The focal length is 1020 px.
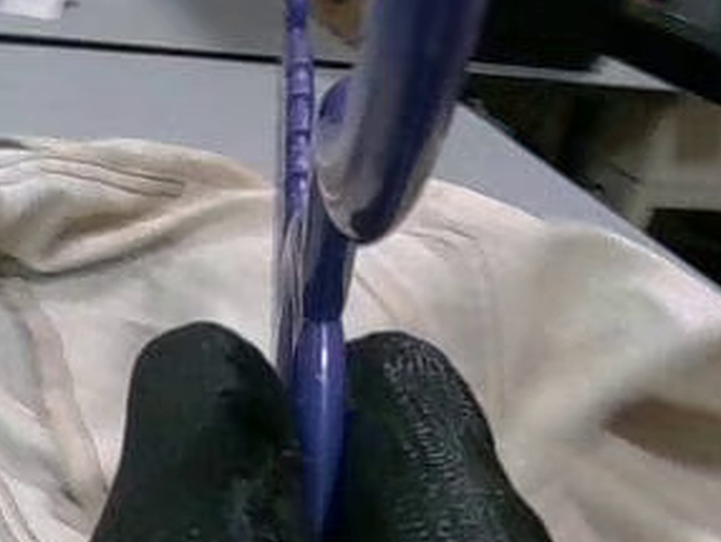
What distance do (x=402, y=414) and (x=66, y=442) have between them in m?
0.244

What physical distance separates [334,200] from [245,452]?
0.063 feet

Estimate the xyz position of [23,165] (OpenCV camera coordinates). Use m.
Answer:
(-0.112, -0.035, 0.333)

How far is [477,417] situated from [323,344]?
0.014 metres

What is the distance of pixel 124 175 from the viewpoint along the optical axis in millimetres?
382

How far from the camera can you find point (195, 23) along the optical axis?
0.883m

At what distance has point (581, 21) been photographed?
986 mm

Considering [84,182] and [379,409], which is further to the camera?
[84,182]

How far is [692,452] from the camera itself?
0.398 m

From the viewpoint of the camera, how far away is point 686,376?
345 mm

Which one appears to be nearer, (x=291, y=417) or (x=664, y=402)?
(x=291, y=417)

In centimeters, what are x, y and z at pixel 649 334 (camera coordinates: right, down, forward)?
(8.9, 2.0, 33.6)

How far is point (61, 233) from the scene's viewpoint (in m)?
0.356

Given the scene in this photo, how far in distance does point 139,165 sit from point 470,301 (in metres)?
0.135

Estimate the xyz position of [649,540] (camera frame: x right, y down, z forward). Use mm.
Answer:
(91, 87, 340)

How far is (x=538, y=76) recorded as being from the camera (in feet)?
3.209

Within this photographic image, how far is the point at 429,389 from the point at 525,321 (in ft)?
0.870

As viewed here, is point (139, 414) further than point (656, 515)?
No

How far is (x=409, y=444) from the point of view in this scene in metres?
0.076

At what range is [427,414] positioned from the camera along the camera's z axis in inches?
3.15
